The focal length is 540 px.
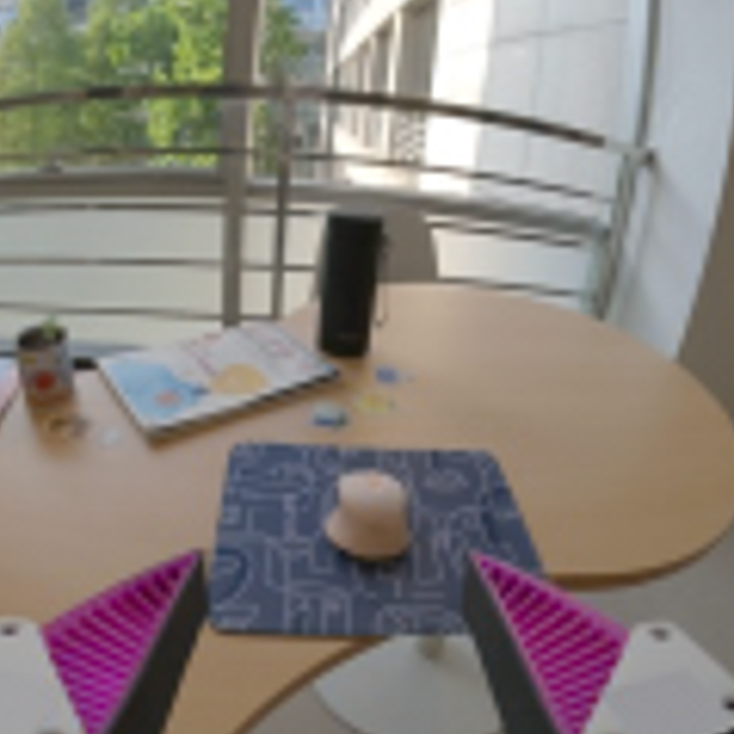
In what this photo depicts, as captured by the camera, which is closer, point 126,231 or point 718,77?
point 718,77

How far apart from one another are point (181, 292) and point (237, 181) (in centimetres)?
48.2

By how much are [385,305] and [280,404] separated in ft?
1.318

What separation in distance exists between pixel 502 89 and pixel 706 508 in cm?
224.5

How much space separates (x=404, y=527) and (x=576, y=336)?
69.2 centimetres

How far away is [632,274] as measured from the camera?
6.604 feet

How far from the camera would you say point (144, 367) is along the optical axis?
686 mm

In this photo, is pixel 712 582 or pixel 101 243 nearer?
pixel 712 582

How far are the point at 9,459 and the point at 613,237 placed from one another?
7.153ft

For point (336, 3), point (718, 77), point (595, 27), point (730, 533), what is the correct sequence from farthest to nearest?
point (595, 27)
point (336, 3)
point (730, 533)
point (718, 77)

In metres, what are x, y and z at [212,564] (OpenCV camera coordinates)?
(-0.131, 0.171, 0.431)

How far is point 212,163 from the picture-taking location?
1.790m

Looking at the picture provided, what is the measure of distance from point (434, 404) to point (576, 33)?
7.559 ft

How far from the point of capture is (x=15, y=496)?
453 mm

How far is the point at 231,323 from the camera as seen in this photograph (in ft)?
6.663

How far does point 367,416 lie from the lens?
675 millimetres

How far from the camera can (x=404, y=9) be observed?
1865mm

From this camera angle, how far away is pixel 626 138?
6.271 feet

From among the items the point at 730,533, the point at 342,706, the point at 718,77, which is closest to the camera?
the point at 342,706

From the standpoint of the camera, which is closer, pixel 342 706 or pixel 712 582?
pixel 342 706

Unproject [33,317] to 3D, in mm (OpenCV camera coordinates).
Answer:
(-1384, -206, 1941)

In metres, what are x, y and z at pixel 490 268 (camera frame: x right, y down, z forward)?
(0.509, -0.403, 2.155)

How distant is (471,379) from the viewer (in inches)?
31.32
